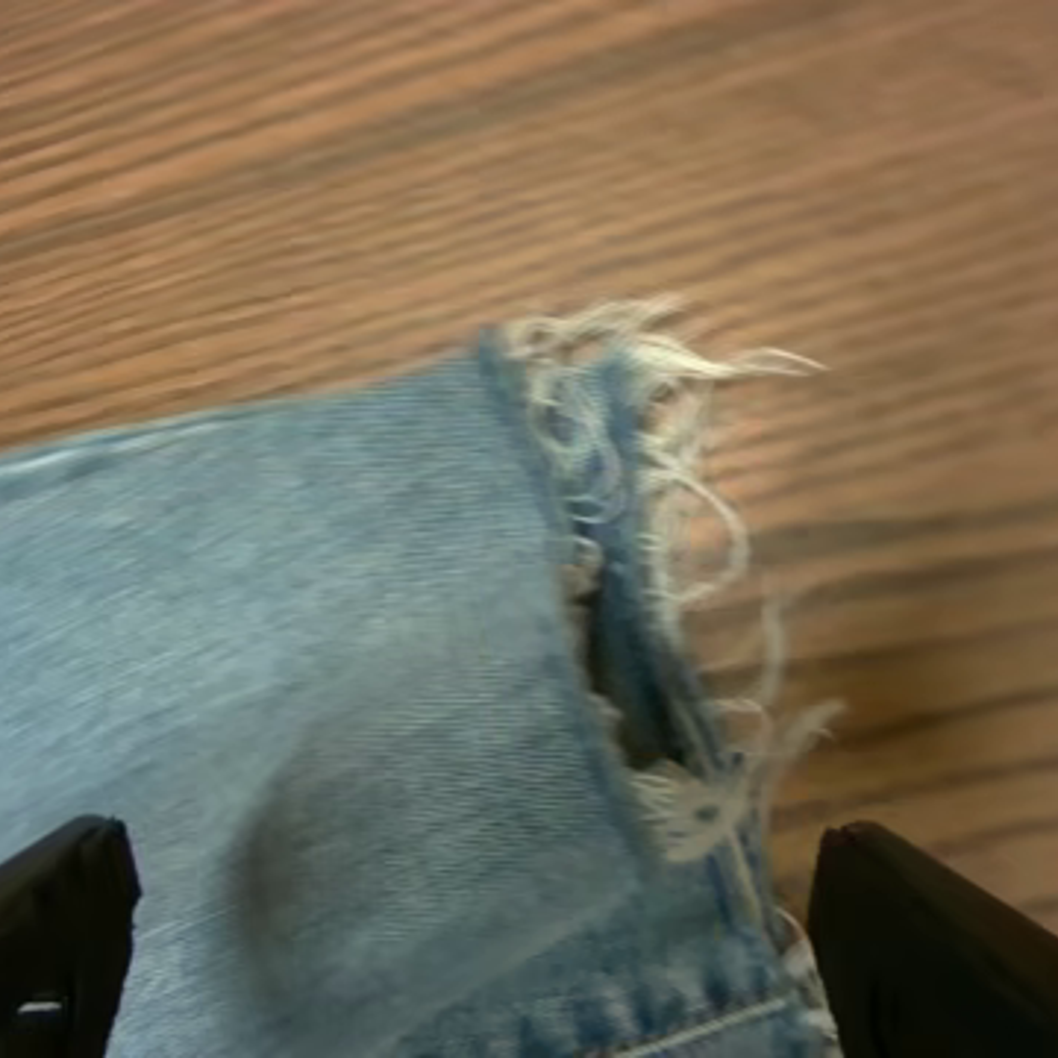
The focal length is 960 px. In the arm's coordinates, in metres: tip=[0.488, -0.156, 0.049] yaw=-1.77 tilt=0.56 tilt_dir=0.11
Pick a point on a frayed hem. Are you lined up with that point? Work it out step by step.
Frayed hem: at (568, 559)
Spot straight below the gripper: (536, 783)
Error right in the image ≈ 0.005 m
Error up in the image ≈ 0.035 m
Image right, in the arm's axes = (cos(yaw), sin(yaw)) = (cos(-1.77), sin(-1.77)) = (-0.198, -0.980)
Image up, in the arm's axes = (-sin(yaw), cos(yaw)) = (0.980, -0.198)
Move = error right * image right + error up * image up = 0.005 * (-0.198, -0.980) + 0.035 * (0.980, -0.198) = (0.033, -0.012) m
Goal = tip + move = (0.488, -0.156) + (0.033, -0.012) = (0.521, -0.168) m
Distance to move = sqrt(0.033^2 + (-0.012)^2) = 0.035 m
Lined up (within 0.02 m)? 0.035 >= 0.02, so no
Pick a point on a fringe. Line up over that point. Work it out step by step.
Fringe: at (730, 545)
Spot straight below the gripper: (536, 783)
Error right in the image ≈ 0.030 m
Error up in the image ≈ 0.037 m
Image right, in the arm's axes = (cos(yaw), sin(yaw)) = (cos(-1.77), sin(-1.77)) = (-0.198, -0.980)
Image up, in the arm's axes = (-sin(yaw), cos(yaw)) = (0.980, -0.198)
Move = error right * image right + error up * image up = 0.030 * (-0.198, -0.980) + 0.037 * (0.980, -0.198) = (0.030, -0.037) m
Goal = tip + move = (0.488, -0.156) + (0.030, -0.037) = (0.518, -0.193) m
Distance to move = sqrt(0.030^2 + (-0.037)^2) = 0.048 m
Lined up before moving (within 0.02 m)? 0.048 >= 0.02, so no
